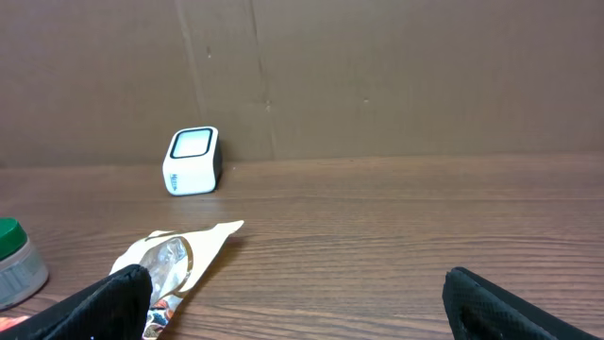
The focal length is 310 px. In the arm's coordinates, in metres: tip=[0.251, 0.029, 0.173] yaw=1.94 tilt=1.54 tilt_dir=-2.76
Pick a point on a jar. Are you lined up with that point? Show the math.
Jar: at (24, 272)
Going straight down, the gripper lands: below the image
Gap right in the image: about -0.328 m
Gap up in the image: about 0.181 m
Image right, in the arm's axes = (cos(yaw), sin(yaw)) = (cos(1.94), sin(1.94)) = (-0.361, 0.933)
Image up, in the arm's axes = (-sin(yaw), cos(yaw)) = (-0.933, -0.361)
Move = gap right * image right + gap up * image up = -0.328 * (-0.361, 0.933) + 0.181 * (-0.933, -0.361) = (-0.050, -0.371) m
New position = tip + move = (0.251, 0.029) + (-0.050, -0.371) = (0.201, -0.342) m
Length of the move = sqrt((-0.050)^2 + (-0.371)^2) = 0.374 m
Lined up (within 0.02 m)? 0.374 >= 0.02, so no
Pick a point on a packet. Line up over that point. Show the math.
Packet: at (175, 254)
Going straight down, the gripper lands: below the image
Gap right in the image: about -0.154 m
Gap up in the image: about 0.189 m
Image right, in the arm's axes = (cos(yaw), sin(yaw)) = (cos(1.94), sin(1.94)) = (-0.361, 0.933)
Image up, in the arm's axes = (-sin(yaw), cos(yaw)) = (-0.933, -0.361)
Move = gap right * image right + gap up * image up = -0.154 * (-0.361, 0.933) + 0.189 * (-0.933, -0.361) = (-0.121, -0.212) m
New position = tip + move = (0.251, 0.029) + (-0.121, -0.212) = (0.130, -0.183) m
Length of the move = sqrt((-0.121)^2 + (-0.212)^2) = 0.244 m
Lined up already (within 0.02 m)? 0.244 >= 0.02, so no
